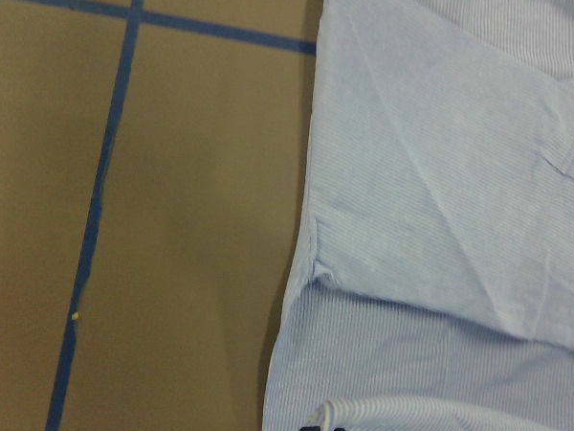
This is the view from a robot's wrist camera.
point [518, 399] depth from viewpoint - 31.2 centimetres
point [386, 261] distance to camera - 32.2 centimetres
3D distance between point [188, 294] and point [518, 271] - 24.1 centimetres
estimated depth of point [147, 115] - 33.1 centimetres
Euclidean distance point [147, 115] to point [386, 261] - 20.6 centimetres
